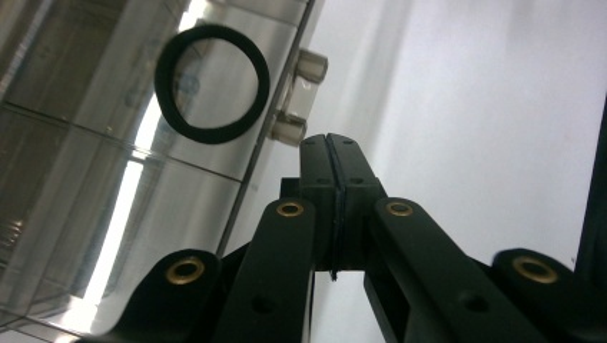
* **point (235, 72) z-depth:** 8.0 inches
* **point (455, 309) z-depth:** 2.0 inches
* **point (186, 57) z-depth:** 7.4 inches
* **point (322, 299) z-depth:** 7.1 inches
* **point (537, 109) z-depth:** 7.6 inches
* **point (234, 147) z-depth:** 7.7 inches
